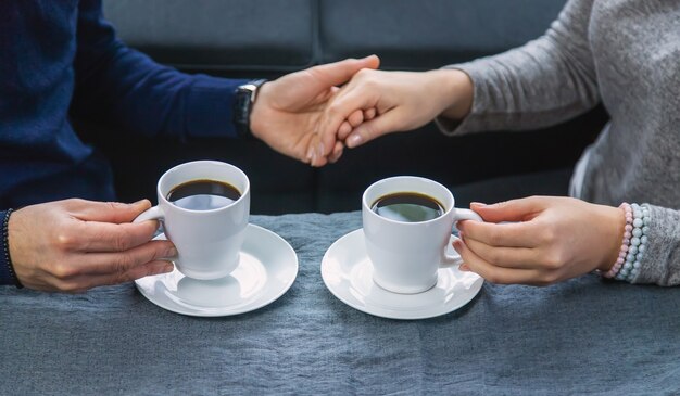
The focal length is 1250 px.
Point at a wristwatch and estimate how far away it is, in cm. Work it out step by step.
Position in the image: (246, 106)
Edges: (239, 137), (250, 81)
Apparent span = √((250 - 239)² + (137 - 81)²) = 57 px
True span ≈ 6.1 cm
Depth = focal length · true span / apparent span = 1250 · 6.1 / 57 = 133.8 cm
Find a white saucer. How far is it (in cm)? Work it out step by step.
Position in the image: (382, 302)
Edges: (322, 268), (467, 302)
Apparent span = √((467 - 322)² + (302 - 268)²) = 149 px
True span ≈ 13.1 cm
Depth = focal length · true span / apparent span = 1250 · 13.1 / 149 = 109.9 cm
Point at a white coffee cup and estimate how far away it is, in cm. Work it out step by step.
Position in the image: (410, 240)
Edges: (403, 292), (417, 177)
Apparent span = √((417 - 403)² + (292 - 177)²) = 116 px
True span ≈ 9.9 cm
Depth = focal length · true span / apparent span = 1250 · 9.9 / 116 = 106.7 cm
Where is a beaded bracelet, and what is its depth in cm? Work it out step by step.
Position in the image: (631, 243)
Edges: (622, 280), (643, 204)
Apparent span = √((643 - 622)² + (280 - 204)²) = 79 px
True span ≈ 6.8 cm
Depth = focal length · true span / apparent span = 1250 · 6.8 / 79 = 107.6 cm
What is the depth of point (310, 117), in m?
1.336
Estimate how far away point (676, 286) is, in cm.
109.8
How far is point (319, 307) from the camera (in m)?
1.083
